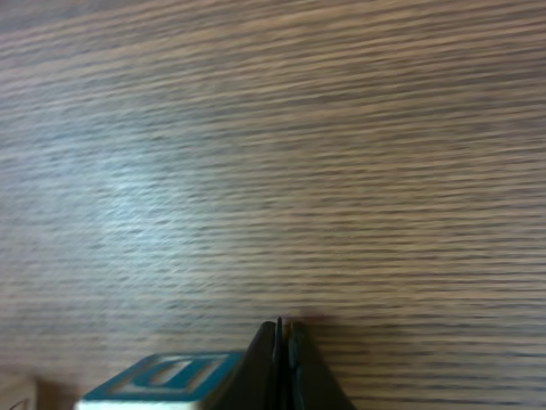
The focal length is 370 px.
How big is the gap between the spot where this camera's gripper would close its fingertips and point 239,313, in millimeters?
17

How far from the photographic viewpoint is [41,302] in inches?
4.82

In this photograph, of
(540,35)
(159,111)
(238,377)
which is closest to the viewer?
(238,377)

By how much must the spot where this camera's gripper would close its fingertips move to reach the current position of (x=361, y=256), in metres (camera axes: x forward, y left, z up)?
(0.005, -0.021, 0.021)

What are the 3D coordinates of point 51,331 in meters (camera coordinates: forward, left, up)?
(0.121, 0.071, -0.041)

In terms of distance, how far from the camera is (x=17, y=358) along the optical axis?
4.85 inches

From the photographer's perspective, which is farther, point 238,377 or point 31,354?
point 31,354

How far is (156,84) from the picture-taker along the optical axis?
11.8 cm

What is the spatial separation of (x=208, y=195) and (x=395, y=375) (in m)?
0.07

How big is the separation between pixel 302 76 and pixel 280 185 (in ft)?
0.10

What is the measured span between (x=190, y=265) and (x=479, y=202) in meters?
0.08

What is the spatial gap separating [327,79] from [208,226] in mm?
55

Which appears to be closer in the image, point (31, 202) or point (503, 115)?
point (503, 115)

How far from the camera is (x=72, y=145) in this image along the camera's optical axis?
0.12 meters

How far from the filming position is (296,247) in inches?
4.09

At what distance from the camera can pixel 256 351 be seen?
2.95 inches

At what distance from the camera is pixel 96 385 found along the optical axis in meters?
0.12

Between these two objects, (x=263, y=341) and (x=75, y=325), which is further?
(x=75, y=325)

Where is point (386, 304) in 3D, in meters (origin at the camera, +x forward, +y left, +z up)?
(0.097, -0.030, -0.027)

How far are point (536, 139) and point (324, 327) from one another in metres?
0.07

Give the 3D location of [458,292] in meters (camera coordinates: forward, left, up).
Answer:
(0.093, -0.048, -0.022)

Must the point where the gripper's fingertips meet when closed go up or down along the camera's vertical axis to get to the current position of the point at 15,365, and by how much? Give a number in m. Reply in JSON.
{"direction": "down", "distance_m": 0.018}

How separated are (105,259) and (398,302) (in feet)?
0.29

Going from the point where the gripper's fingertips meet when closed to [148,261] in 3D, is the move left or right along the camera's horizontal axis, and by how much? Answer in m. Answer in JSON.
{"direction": "left", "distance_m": 0.041}

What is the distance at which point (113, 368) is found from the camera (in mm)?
115

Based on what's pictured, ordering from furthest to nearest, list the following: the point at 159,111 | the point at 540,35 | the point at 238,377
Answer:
the point at 159,111, the point at 540,35, the point at 238,377

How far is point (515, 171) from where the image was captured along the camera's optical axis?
0.09 metres
